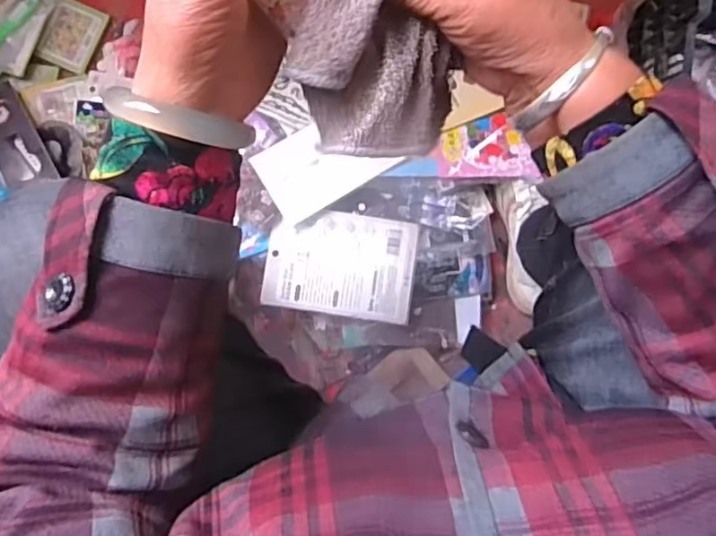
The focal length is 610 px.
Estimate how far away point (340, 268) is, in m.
0.741
